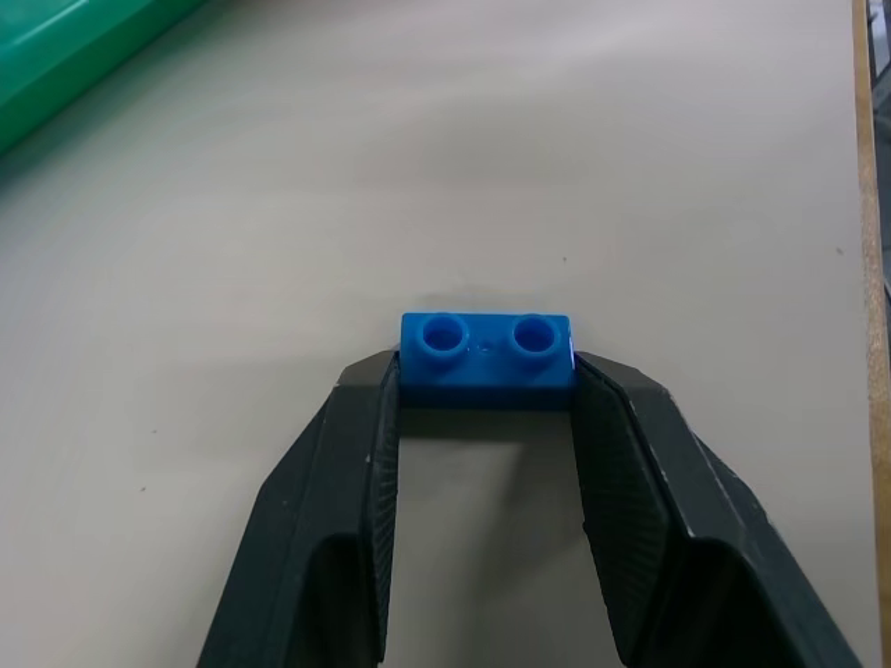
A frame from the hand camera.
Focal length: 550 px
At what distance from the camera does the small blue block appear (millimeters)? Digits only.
98
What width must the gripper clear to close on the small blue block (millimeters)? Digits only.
17
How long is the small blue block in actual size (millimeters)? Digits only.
32
